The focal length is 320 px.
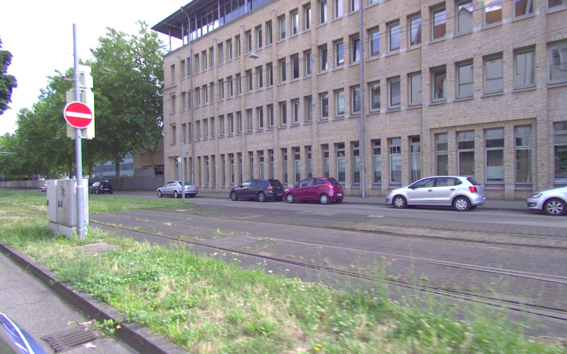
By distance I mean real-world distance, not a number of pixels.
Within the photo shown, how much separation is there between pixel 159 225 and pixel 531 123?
54.6ft

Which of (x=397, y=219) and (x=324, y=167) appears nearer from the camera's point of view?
(x=397, y=219)

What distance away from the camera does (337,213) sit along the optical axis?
1356 cm

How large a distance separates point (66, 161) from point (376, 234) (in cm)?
7402

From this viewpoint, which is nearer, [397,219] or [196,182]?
[397,219]

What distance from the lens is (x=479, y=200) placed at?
12513mm

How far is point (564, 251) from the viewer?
19.9 feet

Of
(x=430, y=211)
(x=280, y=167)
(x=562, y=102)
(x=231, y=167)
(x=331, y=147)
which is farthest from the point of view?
(x=231, y=167)

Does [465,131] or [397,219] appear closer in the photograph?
[397,219]

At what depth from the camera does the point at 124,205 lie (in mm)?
19316

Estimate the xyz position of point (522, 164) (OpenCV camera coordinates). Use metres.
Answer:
(11.47, -0.58, 15.64)

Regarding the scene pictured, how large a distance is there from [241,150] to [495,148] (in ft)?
60.2

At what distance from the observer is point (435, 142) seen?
17.9 metres

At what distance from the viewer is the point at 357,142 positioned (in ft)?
69.8

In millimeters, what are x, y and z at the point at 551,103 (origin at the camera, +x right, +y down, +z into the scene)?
(11966, -3190, 14592)

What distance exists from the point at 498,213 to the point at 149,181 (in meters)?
36.1

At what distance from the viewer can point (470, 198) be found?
41.3 ft

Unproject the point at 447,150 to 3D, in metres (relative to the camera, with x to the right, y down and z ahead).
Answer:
(10.51, -1.67, 20.91)

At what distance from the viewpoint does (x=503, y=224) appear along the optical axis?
29.4 feet

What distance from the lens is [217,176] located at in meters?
30.0

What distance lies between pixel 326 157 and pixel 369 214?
10837 mm

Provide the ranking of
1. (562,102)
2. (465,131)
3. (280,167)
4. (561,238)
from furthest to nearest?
(280,167) > (465,131) > (562,102) > (561,238)

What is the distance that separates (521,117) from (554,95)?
144 centimetres
